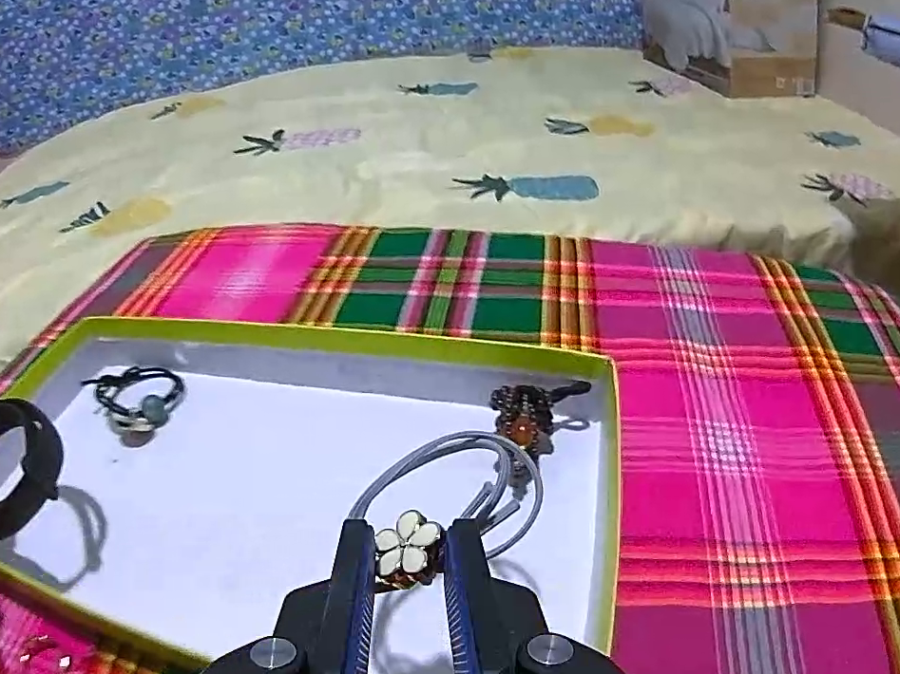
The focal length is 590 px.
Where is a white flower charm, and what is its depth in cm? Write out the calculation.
Pixel: (410, 545)
Edge pixels: (409, 510), (409, 587)
Apparent span = 587 - 510 = 77 px
Actual span ≈ 1.7 cm
Distance from the camera = focal length * actual span / apparent span = 590 * 1.7 / 77 = 13.0 cm
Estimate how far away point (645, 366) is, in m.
0.269
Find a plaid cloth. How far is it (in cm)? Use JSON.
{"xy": [816, 533], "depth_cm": 18.5}
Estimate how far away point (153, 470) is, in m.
0.245
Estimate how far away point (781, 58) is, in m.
0.971
